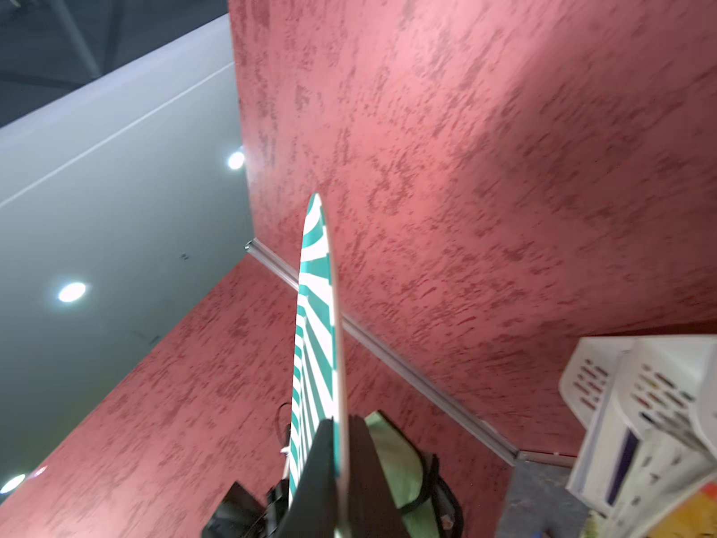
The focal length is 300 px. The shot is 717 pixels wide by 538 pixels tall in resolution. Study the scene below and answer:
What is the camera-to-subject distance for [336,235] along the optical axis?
2.095 feet

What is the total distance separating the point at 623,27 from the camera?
23.1 cm

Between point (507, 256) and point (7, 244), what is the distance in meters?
2.052

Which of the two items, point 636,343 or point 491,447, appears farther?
point 491,447

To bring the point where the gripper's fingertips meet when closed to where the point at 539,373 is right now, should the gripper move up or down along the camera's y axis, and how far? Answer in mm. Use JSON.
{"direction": "down", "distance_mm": 132}

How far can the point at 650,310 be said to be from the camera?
37.9 cm

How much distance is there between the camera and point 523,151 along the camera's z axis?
0.326 metres

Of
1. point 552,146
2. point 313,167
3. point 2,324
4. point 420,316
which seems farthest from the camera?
point 2,324

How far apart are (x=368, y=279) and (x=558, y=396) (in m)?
0.425

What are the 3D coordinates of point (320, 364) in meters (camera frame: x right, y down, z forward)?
(-0.015, 0.033, 0.112)

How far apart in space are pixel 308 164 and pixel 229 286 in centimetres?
52.5

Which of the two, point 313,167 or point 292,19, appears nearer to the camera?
point 292,19

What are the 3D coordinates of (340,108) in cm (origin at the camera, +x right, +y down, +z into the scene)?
(-2.6, -20.5, 40.8)

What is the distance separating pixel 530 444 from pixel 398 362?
0.376 meters

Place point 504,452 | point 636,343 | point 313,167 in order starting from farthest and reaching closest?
point 504,452, point 313,167, point 636,343

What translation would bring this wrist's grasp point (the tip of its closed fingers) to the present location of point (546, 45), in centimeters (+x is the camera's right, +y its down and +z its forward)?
(16.1, -22.3, 16.3)

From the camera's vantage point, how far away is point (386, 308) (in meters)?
0.750

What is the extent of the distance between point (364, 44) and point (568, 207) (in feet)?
0.917

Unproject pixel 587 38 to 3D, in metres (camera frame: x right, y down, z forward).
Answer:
(0.177, -0.168, 0.245)

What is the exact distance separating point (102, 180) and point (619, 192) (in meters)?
2.093

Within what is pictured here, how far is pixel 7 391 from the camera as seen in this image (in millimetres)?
1725

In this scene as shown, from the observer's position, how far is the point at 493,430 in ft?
2.930

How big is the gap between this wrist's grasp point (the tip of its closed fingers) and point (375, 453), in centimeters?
2.1

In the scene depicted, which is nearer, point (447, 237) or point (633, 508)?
point (633, 508)

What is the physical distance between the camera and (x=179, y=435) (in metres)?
0.718

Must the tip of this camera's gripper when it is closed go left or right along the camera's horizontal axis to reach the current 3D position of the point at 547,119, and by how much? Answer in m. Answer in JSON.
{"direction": "right", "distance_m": 0.184}

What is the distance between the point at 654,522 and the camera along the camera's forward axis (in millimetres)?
304
